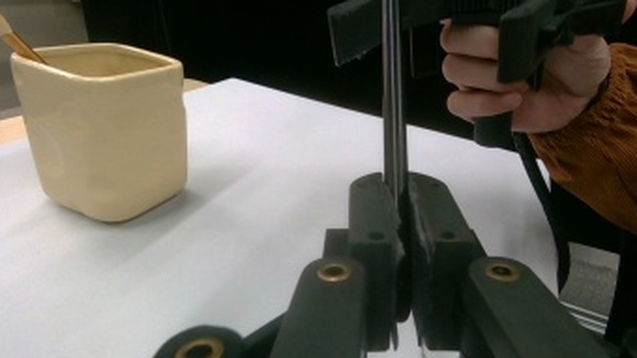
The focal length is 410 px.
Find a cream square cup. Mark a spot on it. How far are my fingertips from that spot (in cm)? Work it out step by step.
Where the fingertips would meet: at (393, 205), depth: about 11.2 cm
Cream square cup: at (100, 98), depth: about 24.6 cm
Ahead = object depth - fingertip depth = 24.6 - 11.2 = 13.4 cm
Right of the fingertips: about -16.6 cm
Down from the fingertips: about -5.7 cm
Straight-line distance = sqrt(ahead^2 + right^2 + down^2) = sqrt(13.4^2 + (-16.6)^2 + (-5.7)^2) = 22.1 cm
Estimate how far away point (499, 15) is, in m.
0.218
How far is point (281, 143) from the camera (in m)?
0.467
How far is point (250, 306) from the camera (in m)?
0.250
